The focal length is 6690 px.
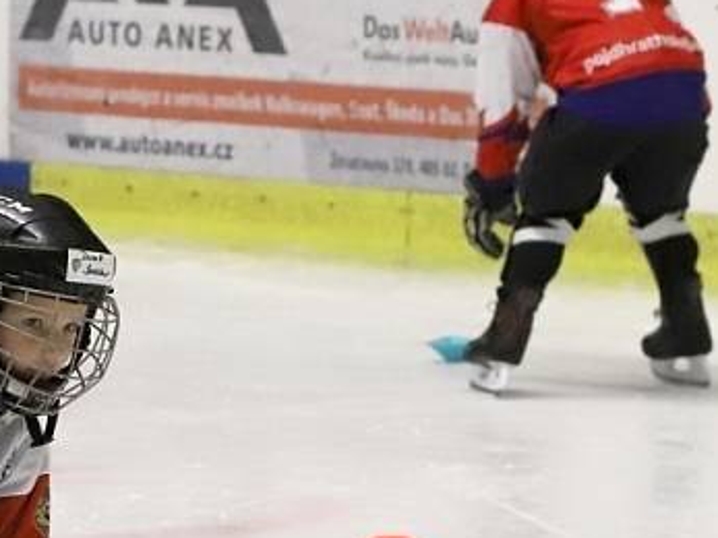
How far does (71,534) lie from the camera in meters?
11.8

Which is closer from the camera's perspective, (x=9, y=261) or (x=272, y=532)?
(x=9, y=261)

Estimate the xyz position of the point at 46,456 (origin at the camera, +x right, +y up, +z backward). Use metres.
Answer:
(-0.38, -0.23, -8.20)

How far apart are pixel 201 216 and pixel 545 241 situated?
487cm

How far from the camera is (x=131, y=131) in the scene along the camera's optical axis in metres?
20.4

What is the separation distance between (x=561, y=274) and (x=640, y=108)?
3625 mm

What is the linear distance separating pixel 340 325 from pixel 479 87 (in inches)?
75.5

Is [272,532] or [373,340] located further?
[373,340]

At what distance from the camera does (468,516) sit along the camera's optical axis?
1231cm

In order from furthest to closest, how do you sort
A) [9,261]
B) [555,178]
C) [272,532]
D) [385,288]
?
[385,288], [555,178], [272,532], [9,261]

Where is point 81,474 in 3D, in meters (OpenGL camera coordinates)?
(-0.54, -0.40, -13.01)

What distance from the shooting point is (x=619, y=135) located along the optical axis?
15.2 meters

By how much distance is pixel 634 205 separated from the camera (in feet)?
51.2

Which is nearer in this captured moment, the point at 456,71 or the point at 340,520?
the point at 340,520

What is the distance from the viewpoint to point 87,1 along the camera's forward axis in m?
20.4

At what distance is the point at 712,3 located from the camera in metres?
18.3

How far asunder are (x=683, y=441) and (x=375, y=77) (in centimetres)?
554

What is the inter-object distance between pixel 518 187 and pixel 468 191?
26 centimetres

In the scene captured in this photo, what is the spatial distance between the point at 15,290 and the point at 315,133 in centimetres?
1194

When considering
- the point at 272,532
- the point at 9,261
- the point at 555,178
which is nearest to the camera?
the point at 9,261

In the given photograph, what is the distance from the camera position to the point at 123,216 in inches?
802

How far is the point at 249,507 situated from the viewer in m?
12.4

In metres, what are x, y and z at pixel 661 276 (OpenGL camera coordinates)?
(0.71, -0.02, -15.68)
